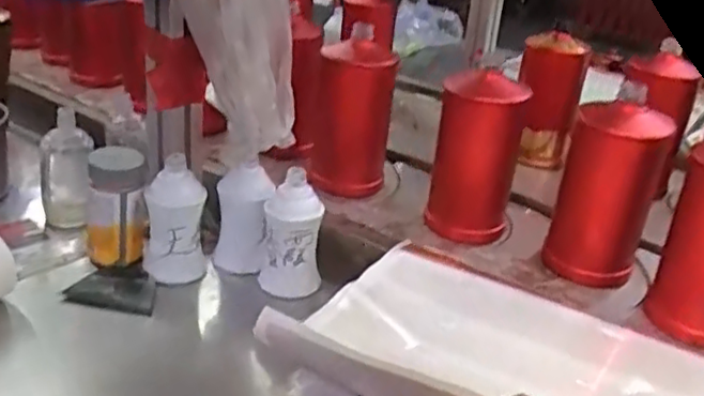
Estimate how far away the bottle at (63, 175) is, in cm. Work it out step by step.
Endpoints: (66, 106), (66, 229)
Physical size ≈ 13.0 cm
Size in pixels = 229 - 106 = 123 px
Focal length ≈ 700 px
Depth = focal length · physical size / size in pixels = 700 · 13.0 / 123 = 74.0 cm
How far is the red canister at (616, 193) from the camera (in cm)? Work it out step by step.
Endpoints: (631, 102), (581, 285)
Physical size ≈ 18.4 cm
Size in pixels = √((631 - 581)² + (285 - 102)²) = 190 px
Depth = focal length · physical size / size in pixels = 700 · 18.4 / 190 = 67.8 cm
